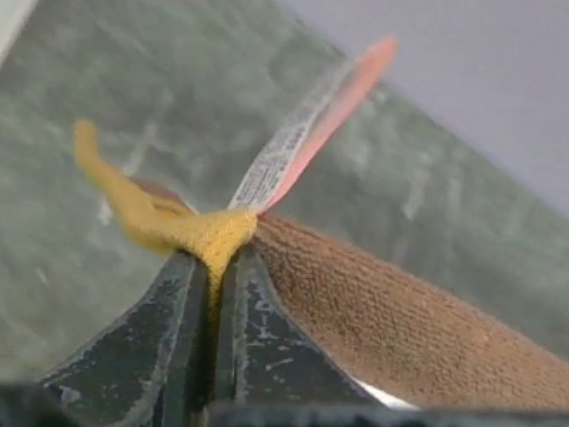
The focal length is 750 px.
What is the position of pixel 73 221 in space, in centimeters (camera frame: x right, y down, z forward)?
(-13.0, 0.4, 45.8)

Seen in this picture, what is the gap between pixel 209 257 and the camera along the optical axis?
0.129 m

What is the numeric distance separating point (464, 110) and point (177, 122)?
25.8cm

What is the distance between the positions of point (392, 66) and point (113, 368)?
558 millimetres

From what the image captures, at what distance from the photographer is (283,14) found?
1.900 ft

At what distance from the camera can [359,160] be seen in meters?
0.595

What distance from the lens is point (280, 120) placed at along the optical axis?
55.9cm

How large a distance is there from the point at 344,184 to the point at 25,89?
0.815ft

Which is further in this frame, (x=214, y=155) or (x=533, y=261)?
(x=533, y=261)

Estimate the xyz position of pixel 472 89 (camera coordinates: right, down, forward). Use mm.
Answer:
(152, -101, 608)

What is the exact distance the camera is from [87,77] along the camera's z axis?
18.87 inches

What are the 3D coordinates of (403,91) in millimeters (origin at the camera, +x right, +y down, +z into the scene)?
(100, -104, 635)

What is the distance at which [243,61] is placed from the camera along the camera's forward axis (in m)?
0.550

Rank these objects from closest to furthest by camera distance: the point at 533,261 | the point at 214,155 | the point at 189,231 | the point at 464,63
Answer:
the point at 189,231 → the point at 214,155 → the point at 464,63 → the point at 533,261

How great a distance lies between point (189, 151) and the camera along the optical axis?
51.2 cm

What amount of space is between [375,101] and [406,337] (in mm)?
445

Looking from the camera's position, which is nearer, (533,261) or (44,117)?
(44,117)

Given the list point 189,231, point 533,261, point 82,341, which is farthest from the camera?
point 533,261

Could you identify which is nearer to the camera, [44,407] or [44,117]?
[44,407]

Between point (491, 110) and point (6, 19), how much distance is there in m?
0.393

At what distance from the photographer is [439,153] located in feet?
2.117

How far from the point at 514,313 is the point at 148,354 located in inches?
24.15

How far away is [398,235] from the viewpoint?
1.974 ft
